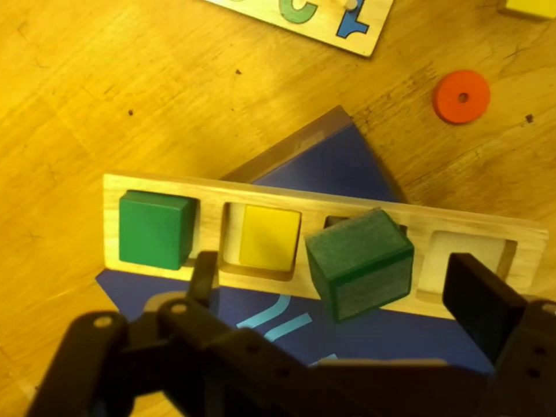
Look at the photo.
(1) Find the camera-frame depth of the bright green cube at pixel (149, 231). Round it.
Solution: 8 inches.
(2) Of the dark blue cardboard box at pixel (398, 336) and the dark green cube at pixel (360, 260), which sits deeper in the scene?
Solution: The dark blue cardboard box.
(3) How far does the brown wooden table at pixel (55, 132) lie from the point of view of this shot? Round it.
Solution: 13 inches.
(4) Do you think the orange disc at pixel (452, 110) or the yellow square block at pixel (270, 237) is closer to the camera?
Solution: The yellow square block.
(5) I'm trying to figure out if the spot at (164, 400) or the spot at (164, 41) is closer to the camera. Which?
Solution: The spot at (164, 41).
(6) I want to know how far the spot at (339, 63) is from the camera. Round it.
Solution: 12 inches.
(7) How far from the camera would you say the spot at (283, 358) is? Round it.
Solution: 4 inches.
